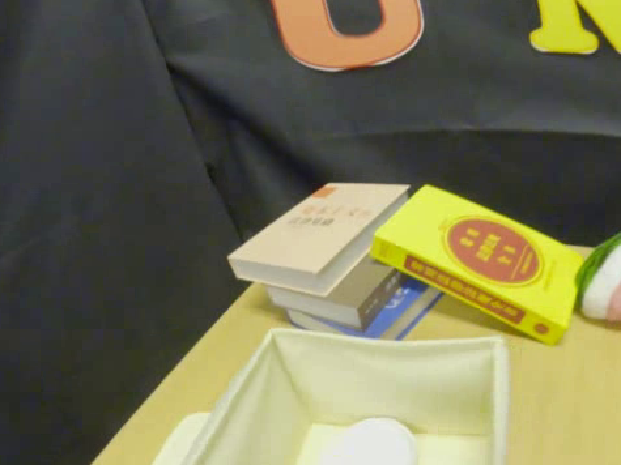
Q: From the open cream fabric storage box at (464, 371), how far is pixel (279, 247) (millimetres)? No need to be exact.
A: 333
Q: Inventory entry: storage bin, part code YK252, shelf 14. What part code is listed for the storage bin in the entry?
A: Part code YK252
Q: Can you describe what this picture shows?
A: A few thick books and an open fabric bin sit on a wooden-looking table in front of a dark cloth with large letters on it.
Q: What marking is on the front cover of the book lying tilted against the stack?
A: It has a dark red oval with lettering inside it.
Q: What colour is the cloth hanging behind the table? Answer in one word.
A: Black
